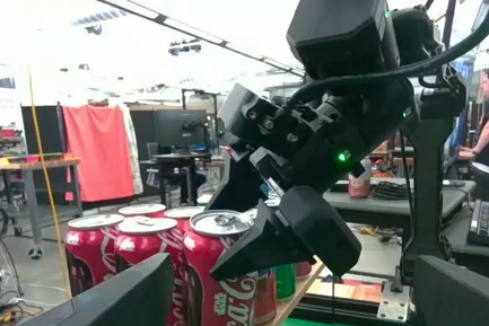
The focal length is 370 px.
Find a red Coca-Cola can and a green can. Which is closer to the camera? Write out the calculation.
Red Coca-Cola can: at (219, 298), depth: about 30.3 cm
Green can: at (287, 289), depth: about 45.0 cm
Depths: 30.3 < 45.0
Closer: red Coca-Cola can
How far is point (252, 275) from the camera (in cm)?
31.8
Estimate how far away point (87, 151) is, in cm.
490.9
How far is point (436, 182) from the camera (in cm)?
54.9
